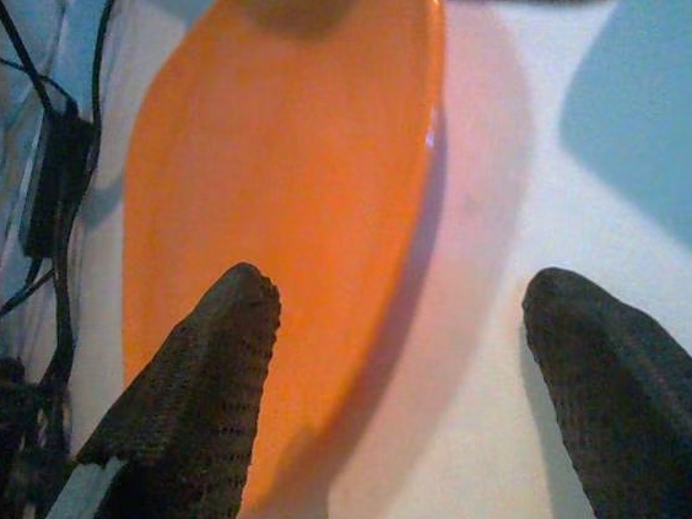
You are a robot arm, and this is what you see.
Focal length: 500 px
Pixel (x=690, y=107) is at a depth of 92 mm.
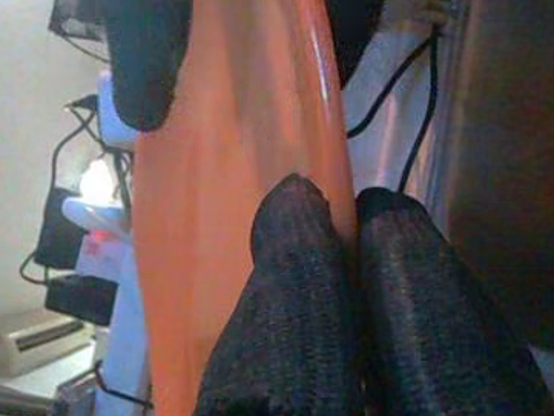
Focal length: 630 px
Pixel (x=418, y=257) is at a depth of 73 mm.
